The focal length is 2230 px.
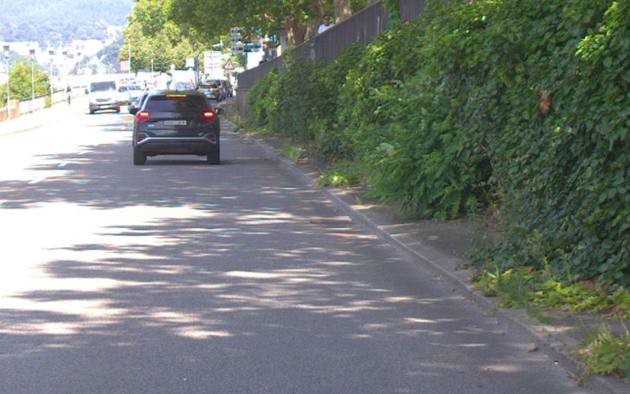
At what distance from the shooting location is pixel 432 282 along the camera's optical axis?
1534 centimetres

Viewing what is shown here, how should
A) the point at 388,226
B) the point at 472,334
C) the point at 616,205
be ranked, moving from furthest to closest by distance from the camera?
1. the point at 388,226
2. the point at 616,205
3. the point at 472,334

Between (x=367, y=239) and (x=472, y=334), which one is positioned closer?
(x=472, y=334)

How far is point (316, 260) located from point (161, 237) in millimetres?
2886

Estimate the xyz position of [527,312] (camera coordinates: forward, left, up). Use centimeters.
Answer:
(1325, -126, -68)

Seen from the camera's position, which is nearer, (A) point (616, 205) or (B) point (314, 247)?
(A) point (616, 205)

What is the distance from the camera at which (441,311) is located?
1338cm

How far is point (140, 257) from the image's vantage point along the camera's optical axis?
17.3 meters

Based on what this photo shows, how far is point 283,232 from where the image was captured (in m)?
20.4

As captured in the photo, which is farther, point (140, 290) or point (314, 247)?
point (314, 247)

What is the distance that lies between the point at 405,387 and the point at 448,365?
0.83 metres

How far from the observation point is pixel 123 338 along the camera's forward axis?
1202cm

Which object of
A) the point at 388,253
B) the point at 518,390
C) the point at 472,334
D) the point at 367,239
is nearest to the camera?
the point at 518,390

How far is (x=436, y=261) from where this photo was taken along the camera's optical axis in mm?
17061

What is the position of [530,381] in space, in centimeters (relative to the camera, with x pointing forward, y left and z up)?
(1055, -101, -86)

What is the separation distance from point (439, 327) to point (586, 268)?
182cm

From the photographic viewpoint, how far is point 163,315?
1307 cm

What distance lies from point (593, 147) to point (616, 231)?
144 cm

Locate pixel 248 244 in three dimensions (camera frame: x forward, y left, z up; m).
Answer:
(18.88, 0.57, -0.40)

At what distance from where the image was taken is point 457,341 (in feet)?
38.9

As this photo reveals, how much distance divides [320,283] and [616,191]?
7.51 ft

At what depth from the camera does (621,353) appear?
35.0 ft

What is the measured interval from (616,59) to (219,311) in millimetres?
2951
